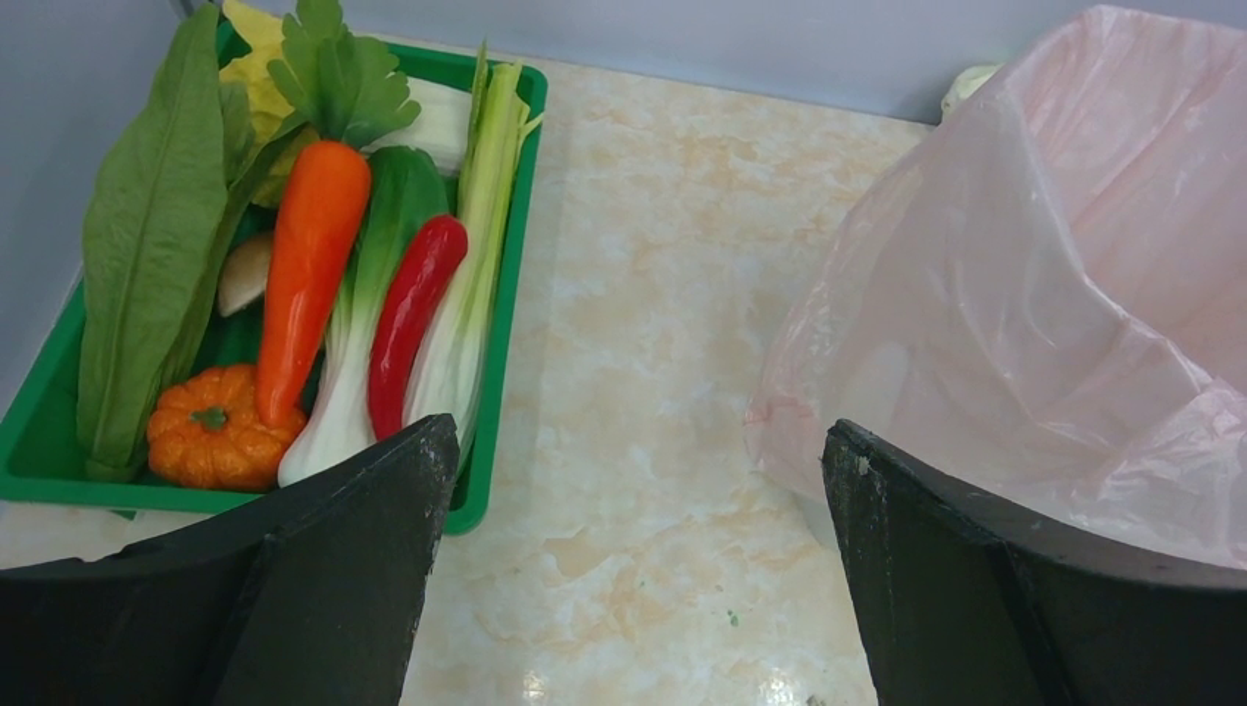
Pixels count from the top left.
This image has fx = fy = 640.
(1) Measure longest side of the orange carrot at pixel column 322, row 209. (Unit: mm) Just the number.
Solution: 167
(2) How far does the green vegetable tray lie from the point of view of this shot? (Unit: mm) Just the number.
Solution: 325
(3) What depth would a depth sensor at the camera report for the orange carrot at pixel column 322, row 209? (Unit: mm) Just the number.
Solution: 366
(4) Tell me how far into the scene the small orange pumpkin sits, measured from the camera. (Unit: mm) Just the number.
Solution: 333
